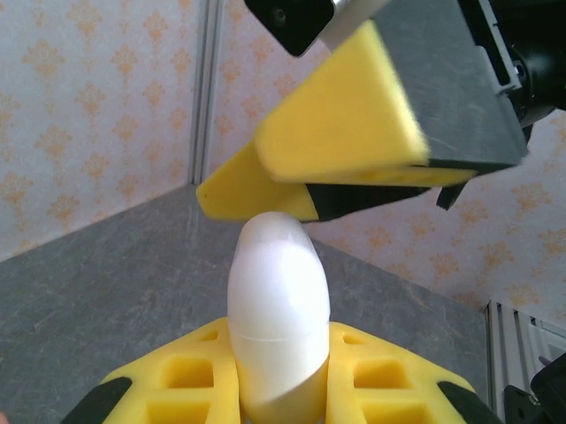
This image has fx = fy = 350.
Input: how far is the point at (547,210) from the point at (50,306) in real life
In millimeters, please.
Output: I'd say 785 mm.
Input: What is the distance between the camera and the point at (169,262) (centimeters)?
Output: The depth is 59.8 cm.
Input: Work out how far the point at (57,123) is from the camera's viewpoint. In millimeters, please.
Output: I'd estimate 552 mm.
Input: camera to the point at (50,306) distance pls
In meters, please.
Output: Roughly 0.472 m.
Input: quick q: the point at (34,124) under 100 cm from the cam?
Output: Yes
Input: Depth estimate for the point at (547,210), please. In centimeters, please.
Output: Its depth is about 58.1 cm.
